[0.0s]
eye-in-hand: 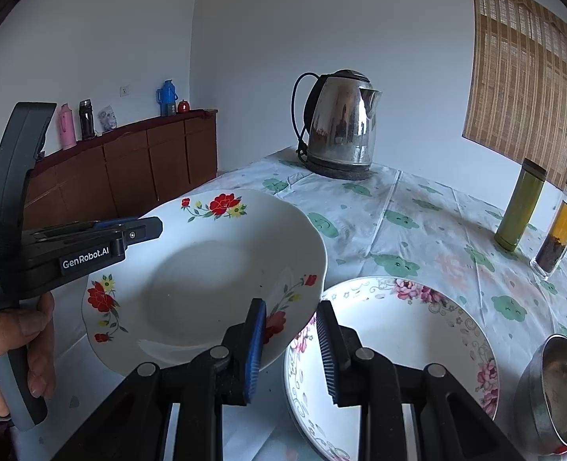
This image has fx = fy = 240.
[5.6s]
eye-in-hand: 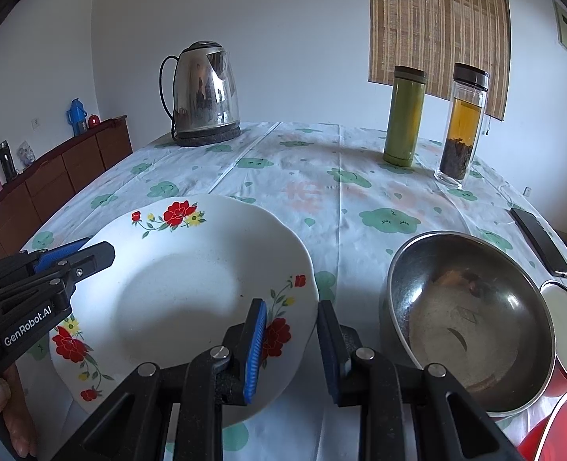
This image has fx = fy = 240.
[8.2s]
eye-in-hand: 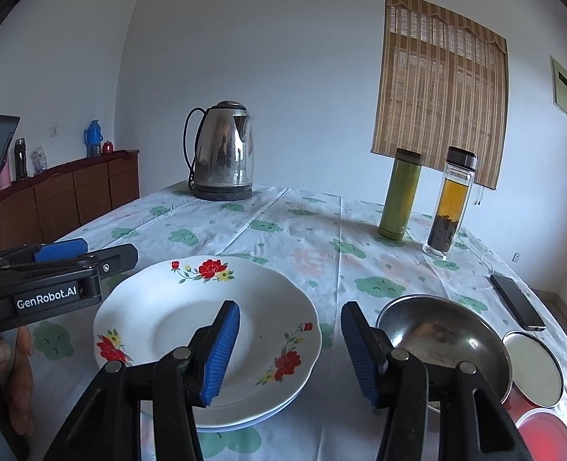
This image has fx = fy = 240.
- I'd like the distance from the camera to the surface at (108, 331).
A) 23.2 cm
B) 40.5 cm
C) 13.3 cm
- C) 13.3 cm
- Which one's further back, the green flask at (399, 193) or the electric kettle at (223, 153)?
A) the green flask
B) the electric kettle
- B) the electric kettle
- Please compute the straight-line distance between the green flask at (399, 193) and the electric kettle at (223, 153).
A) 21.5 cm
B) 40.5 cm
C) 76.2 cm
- B) 40.5 cm
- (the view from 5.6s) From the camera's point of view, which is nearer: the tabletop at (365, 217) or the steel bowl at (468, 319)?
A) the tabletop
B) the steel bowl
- B) the steel bowl
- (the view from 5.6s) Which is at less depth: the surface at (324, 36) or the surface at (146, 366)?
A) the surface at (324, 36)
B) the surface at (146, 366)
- B) the surface at (146, 366)
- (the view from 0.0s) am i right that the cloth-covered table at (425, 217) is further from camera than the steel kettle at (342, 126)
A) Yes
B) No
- B) No
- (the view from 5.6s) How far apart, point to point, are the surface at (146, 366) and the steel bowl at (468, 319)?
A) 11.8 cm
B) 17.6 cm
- B) 17.6 cm
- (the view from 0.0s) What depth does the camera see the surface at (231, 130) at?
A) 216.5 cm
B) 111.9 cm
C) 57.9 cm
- A) 216.5 cm
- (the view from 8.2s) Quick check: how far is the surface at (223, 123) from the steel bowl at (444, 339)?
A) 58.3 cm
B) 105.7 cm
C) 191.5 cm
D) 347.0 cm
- A) 58.3 cm
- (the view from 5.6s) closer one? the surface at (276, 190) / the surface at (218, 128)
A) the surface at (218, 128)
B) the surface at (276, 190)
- B) the surface at (276, 190)
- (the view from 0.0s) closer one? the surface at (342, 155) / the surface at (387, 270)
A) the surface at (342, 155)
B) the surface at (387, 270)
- B) the surface at (387, 270)
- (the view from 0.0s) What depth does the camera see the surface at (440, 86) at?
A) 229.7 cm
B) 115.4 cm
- B) 115.4 cm
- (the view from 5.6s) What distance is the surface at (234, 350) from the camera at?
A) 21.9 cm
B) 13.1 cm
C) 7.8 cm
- C) 7.8 cm
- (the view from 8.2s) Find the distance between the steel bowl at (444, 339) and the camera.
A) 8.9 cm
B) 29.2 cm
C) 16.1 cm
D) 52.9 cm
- C) 16.1 cm
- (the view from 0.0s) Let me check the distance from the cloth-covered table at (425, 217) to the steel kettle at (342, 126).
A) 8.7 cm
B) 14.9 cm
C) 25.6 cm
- C) 25.6 cm
